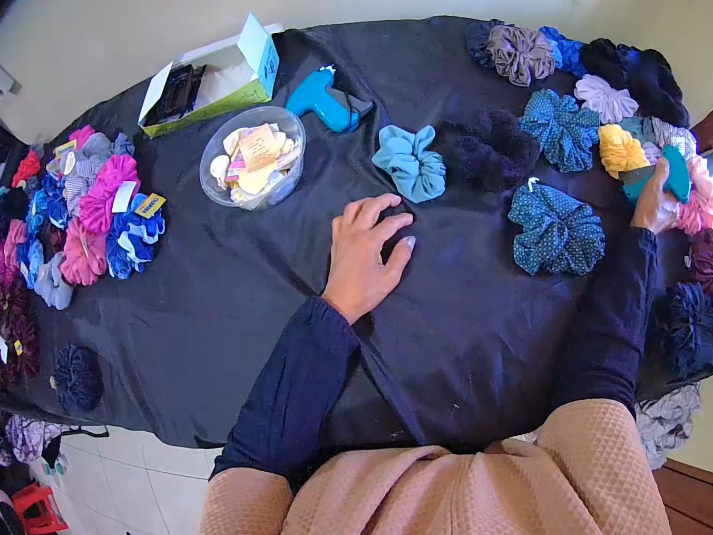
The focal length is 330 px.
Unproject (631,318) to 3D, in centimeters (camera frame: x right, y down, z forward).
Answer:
(33.1, 5.7, 28.5)

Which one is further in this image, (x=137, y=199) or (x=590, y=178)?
(x=137, y=199)

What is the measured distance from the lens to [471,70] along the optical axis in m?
0.452

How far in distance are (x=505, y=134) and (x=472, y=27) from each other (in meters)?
0.293

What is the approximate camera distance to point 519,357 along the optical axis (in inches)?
13.58

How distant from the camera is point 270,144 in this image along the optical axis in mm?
413

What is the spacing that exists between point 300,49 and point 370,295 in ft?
1.550

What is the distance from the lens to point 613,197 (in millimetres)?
370

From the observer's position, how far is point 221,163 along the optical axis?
16.24 inches

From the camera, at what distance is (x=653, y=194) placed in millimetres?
304

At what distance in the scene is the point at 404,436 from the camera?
1.134ft

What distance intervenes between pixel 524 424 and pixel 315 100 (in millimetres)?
527

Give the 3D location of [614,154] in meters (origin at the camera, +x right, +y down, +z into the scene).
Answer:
(0.382, -0.188, 0.358)

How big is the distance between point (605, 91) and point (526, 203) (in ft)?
1.058

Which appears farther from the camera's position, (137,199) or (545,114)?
(137,199)

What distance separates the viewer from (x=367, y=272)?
341 mm

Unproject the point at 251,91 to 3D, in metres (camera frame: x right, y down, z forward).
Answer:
(-0.172, -0.269, 0.429)

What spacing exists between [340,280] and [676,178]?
0.506m

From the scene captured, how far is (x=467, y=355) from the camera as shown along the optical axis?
355 millimetres

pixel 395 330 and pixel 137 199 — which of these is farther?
pixel 137 199

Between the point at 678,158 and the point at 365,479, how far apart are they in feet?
1.977
